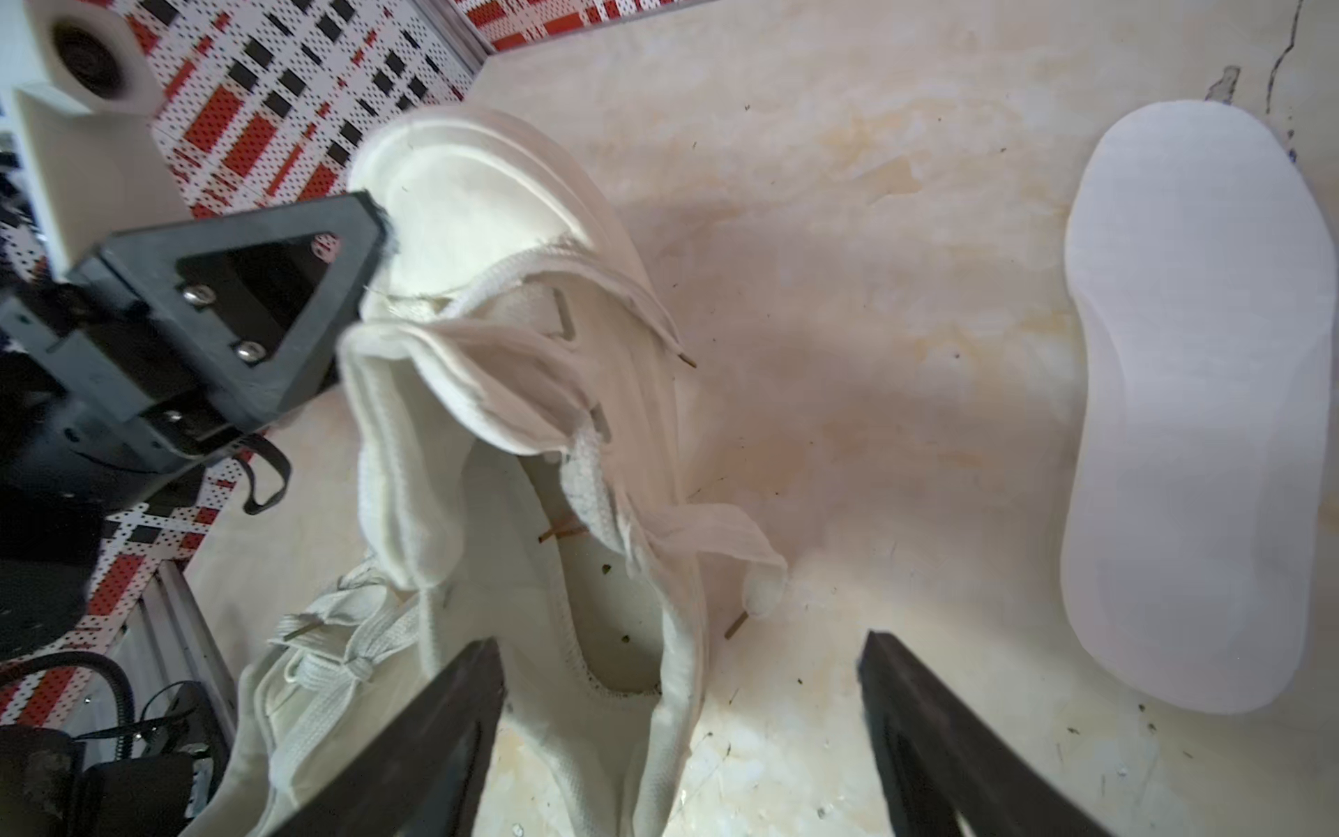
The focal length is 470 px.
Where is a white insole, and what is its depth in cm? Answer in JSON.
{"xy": [1194, 406], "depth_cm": 18.4}
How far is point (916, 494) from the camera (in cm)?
21.9
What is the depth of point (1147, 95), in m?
0.235
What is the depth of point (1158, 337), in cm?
19.7
